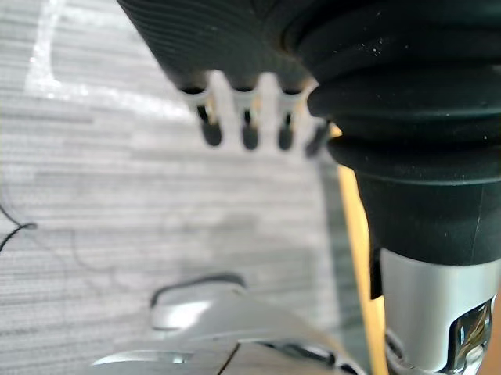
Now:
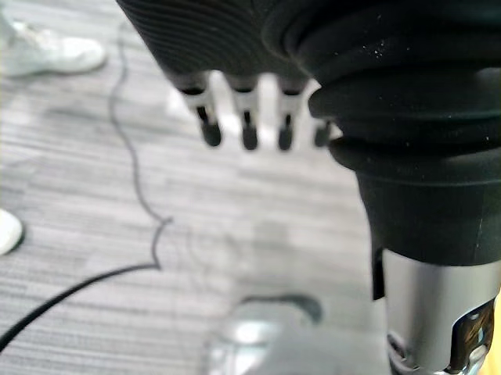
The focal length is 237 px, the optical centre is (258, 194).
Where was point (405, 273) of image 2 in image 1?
on the gripper
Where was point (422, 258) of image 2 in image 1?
on the gripper
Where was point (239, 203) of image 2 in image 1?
[137, 189]
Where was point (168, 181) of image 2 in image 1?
[39, 176]
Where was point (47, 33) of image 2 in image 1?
out of view
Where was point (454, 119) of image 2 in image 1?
on the gripper
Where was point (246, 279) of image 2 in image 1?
[156, 267]
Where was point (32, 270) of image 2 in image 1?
out of view
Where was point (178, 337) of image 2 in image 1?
[81, 348]
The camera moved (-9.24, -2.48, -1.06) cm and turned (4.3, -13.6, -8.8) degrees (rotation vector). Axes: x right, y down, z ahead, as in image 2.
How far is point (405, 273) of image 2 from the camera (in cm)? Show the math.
In image 1: it moves with the camera, so can't triangulate
Estimated depth: about 7.3 cm
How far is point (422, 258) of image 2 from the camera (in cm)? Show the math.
In image 1: it moves with the camera, so can't triangulate
Estimated depth: about 6.8 cm
